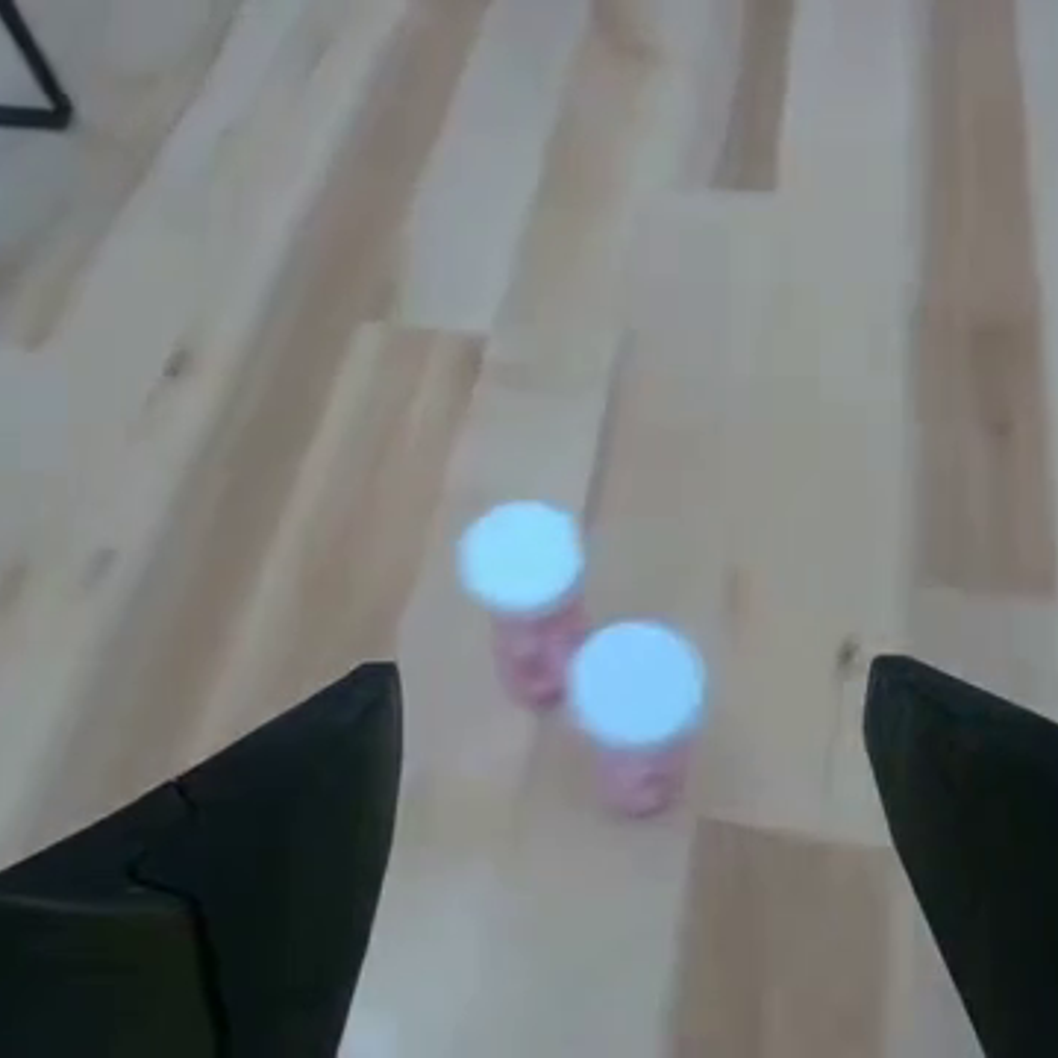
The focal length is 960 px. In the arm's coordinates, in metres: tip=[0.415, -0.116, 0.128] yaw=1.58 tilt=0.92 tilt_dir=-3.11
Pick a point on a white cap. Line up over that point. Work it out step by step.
White cap: pixel (639, 674)
Where the gripper would land: (613, 930)
Error right in the picture ≈ 0.005 m
Error up in the picture ≈ 0.036 m
Picture right, in the arm's axes = (cos(yaw), sin(yaw)) = (cos(1.58), sin(1.58)) = (-0.009, 1.000)
Picture up, in the arm's axes = (-sin(yaw), cos(yaw)) = (-1.000, -0.009)
Move = error right * picture right + error up * picture up = 0.005 * (-0.009, 1.000) + 0.036 * (-1.000, -0.009) = (-0.036, 0.005) m
Target = tip + move = (0.415, -0.116) + (-0.036, 0.005) = (0.379, -0.111) m
Distance to move = sqrt((-0.036)^2 + 0.005^2) = 0.036 m
Lined up before the move (within 0.02 m)? 0.036 >= 0.02, so no
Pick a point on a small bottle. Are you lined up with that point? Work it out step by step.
Small bottle: pixel (521, 545)
Where the gripper would land: (613, 930)
Error right in the picture ≈ -0.018 m
Error up in the picture ≈ 0.066 m
Picture right, in the arm's axes = (cos(yaw), sin(yaw)) = (cos(1.58), sin(1.58)) = (-0.009, 1.000)
Picture up, in the arm's axes = (-sin(yaw), cos(yaw)) = (-1.000, -0.009)
Move = error right * picture right + error up * picture up = -0.018 * (-0.009, 1.000) + 0.066 * (-1.000, -0.009) = (-0.066, -0.019) m
Target = tip + move = (0.415, -0.116) + (-0.066, -0.019) = (0.349, -0.135) m
Distance to move = sqrt((-0.066)^2 + (-0.019)^2) = 0.069 m
Lined up (within 0.02 m)? 0.069 >= 0.02, so no
